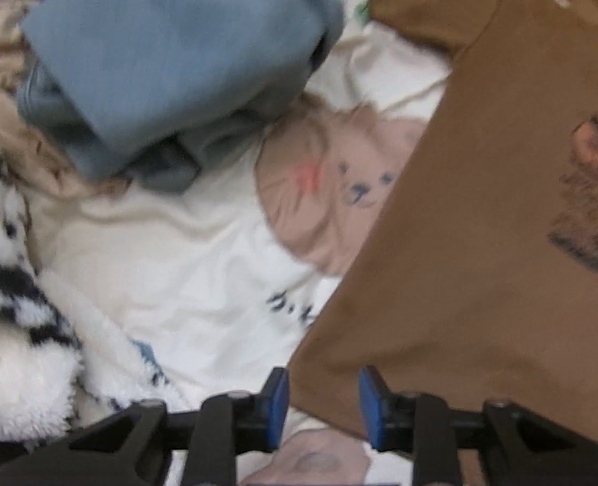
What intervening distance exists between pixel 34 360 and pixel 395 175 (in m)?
0.309

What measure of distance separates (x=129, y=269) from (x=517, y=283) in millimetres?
335

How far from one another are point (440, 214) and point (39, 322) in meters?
0.317

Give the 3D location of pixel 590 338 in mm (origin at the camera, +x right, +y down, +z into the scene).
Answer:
(294, 91, 317)

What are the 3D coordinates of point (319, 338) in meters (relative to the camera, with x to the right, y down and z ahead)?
(0.015, 0.072, 0.297)

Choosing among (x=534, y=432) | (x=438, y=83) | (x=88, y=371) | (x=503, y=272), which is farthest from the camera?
(x=438, y=83)

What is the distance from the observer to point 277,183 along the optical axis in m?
0.329

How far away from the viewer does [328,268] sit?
312 millimetres

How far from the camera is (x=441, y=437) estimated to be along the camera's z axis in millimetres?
73

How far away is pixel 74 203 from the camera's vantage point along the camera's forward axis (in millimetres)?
310

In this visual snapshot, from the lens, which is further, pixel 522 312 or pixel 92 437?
pixel 522 312

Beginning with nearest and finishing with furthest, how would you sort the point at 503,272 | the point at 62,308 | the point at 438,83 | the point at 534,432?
the point at 534,432, the point at 62,308, the point at 503,272, the point at 438,83

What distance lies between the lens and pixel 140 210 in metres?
0.316

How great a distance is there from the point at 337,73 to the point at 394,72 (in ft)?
0.190

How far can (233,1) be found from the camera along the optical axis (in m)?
0.239

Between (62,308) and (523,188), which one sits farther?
(523,188)

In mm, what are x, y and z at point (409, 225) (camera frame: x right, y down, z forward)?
(91, -15, 323)

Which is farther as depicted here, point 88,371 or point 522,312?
point 522,312

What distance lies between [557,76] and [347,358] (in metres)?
0.415

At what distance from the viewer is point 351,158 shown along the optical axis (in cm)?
33.8

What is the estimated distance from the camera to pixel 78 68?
23.6 centimetres

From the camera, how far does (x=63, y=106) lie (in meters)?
0.249

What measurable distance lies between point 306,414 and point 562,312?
10.14 inches
